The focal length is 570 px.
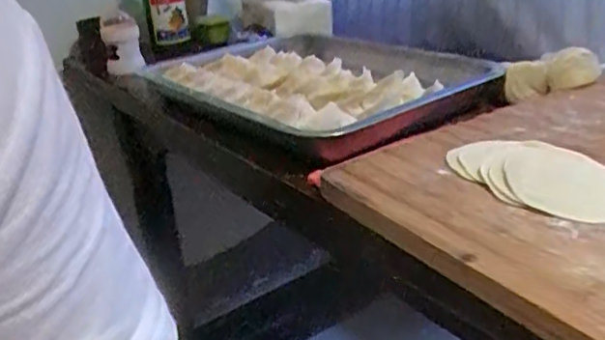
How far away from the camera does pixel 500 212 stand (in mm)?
347

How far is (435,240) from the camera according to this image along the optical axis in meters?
0.327

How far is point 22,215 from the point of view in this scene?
0.228 metres

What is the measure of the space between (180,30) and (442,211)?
70.9 cm

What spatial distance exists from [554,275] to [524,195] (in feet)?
0.263

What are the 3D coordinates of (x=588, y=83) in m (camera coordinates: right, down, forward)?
(0.280, -0.085, 0.558)

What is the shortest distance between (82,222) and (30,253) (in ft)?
0.103

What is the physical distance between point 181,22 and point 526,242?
30.30 inches

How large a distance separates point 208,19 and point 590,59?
74.8 cm

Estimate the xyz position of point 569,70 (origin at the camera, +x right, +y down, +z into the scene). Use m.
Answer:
(0.256, -0.096, 0.546)

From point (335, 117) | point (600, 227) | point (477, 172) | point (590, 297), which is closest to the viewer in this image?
point (590, 297)

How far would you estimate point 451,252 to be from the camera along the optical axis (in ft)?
1.027

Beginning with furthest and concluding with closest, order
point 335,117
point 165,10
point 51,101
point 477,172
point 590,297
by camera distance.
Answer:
point 165,10, point 335,117, point 477,172, point 590,297, point 51,101

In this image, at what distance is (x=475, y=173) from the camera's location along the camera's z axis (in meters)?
0.386

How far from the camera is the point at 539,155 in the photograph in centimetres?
39.4

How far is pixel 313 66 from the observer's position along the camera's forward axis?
739 mm

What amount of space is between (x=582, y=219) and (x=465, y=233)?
0.068 meters

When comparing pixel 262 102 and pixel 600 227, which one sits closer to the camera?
pixel 600 227

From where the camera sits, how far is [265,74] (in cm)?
66.7

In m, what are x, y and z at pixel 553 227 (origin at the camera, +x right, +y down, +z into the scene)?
(0.143, 0.033, 0.324)

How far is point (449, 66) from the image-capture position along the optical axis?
27.05 inches

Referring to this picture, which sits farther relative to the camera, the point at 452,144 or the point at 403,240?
the point at 452,144

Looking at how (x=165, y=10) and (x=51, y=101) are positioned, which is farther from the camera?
(x=165, y=10)
